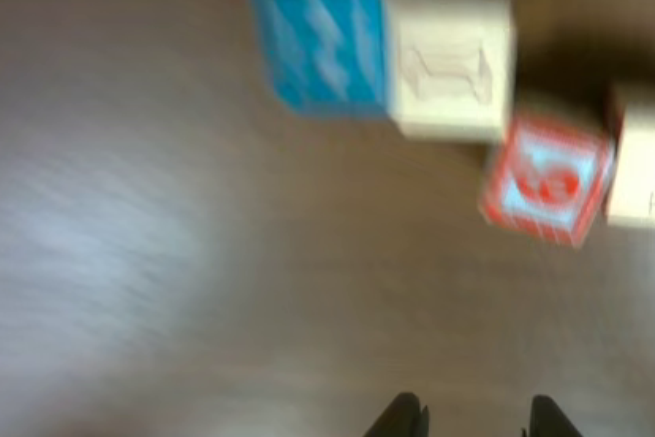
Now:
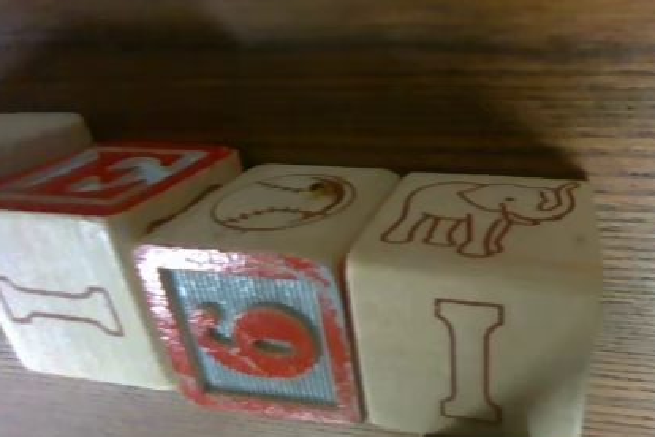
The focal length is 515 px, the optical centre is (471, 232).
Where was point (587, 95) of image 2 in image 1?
out of view
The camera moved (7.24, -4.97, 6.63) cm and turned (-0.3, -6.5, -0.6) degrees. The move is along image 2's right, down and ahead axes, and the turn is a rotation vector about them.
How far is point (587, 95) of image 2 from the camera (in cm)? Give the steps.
Same point in image 1: out of view, so can't triangulate
Depth by eye ≈ 7.8 cm
